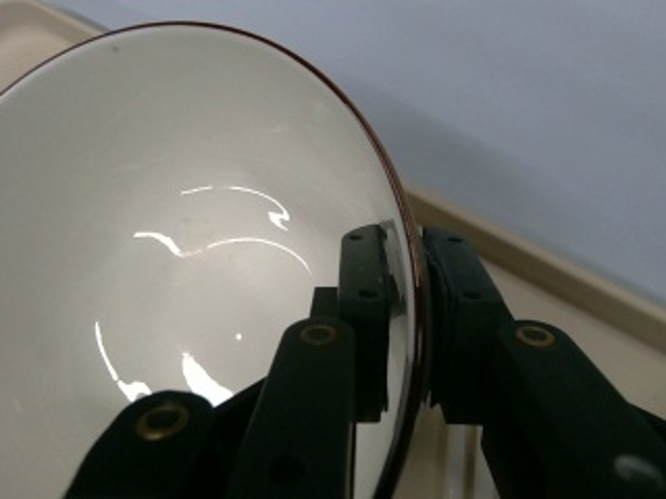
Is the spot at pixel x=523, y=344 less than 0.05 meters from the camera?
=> No
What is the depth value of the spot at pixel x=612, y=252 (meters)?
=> It's 0.12 meters away.
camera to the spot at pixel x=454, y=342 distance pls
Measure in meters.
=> Roughly 0.07 meters from the viewpoint.
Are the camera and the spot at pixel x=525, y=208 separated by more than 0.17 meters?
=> No
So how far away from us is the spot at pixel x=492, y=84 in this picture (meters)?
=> The depth is 0.14 meters.
